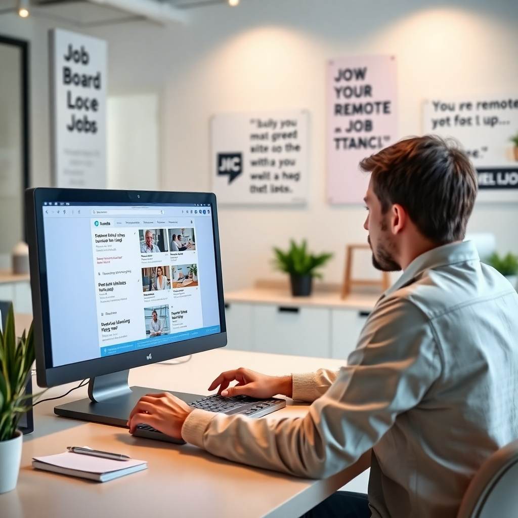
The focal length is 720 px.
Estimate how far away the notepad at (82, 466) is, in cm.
118.8
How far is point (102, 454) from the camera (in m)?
1.237
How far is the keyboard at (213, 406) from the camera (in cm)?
149.8
